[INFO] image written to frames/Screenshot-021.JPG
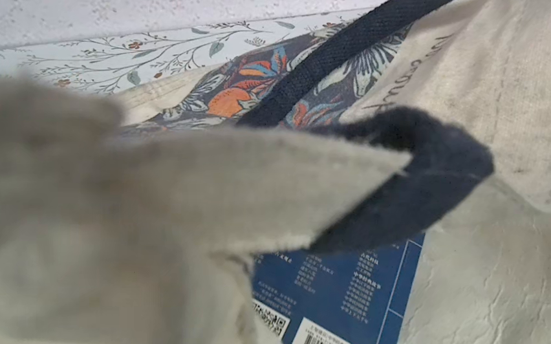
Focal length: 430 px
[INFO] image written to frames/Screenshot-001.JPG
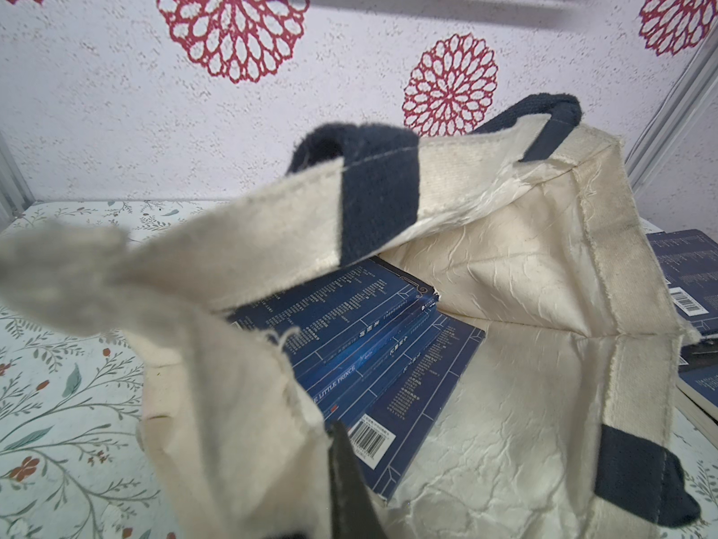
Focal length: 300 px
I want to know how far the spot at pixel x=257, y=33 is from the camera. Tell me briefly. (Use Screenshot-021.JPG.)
Roughly 0.517 m from the viewpoint.
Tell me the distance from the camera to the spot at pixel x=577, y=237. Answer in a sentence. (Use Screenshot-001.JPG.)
I'd say 0.241 m.
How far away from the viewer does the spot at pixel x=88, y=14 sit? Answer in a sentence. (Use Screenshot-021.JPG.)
I'd estimate 0.531 m.
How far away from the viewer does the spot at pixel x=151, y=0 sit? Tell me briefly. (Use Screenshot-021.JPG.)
Close to 0.538 m.
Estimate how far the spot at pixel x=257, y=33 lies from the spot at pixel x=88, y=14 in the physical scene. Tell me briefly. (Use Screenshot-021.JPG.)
Best guess: 0.207 m.
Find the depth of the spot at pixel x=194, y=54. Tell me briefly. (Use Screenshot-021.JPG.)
Estimated at 0.484 m.
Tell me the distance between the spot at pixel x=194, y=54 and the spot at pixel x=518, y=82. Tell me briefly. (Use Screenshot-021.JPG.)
Around 0.391 m.
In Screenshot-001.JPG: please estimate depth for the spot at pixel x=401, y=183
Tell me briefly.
0.092 m.
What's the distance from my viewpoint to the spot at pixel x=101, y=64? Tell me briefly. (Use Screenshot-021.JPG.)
0.471 m.
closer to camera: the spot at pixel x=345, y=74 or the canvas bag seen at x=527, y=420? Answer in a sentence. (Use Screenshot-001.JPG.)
It's the canvas bag seen at x=527, y=420.
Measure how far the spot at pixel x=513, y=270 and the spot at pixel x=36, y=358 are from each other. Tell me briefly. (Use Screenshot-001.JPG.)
Best guess: 0.441 m.
